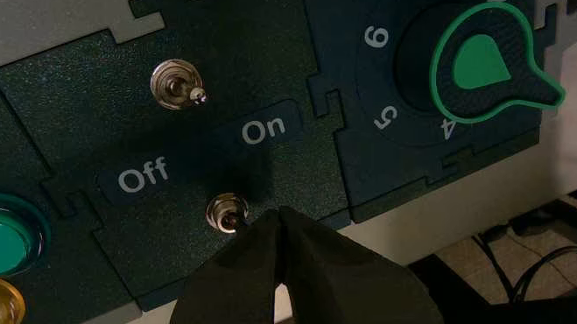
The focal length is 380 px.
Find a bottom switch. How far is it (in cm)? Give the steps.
Position in the image: (227, 213)
Opposite edges: (207, 208), (247, 217)
Span in pixels = √((247 - 207)² + (217 - 208)²) = 41 px
Real span ≈ 1.6 cm
Depth = focal length × real span / span in pixels = 380 × 1.6 / 41 = 14.8 cm
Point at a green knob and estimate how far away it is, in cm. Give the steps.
Position in the image: (488, 64)
Opposite edges: (481, 4), (501, 110)
Span in pixels = √((501 - 481)² + (110 - 4)²) = 108 px
Real span ≈ 3.9 cm
Depth = focal length × real span / span in pixels = 380 × 3.9 / 108 = 13.7 cm
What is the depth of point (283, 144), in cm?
14.6
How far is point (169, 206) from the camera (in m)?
0.144
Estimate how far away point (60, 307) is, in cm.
14.8
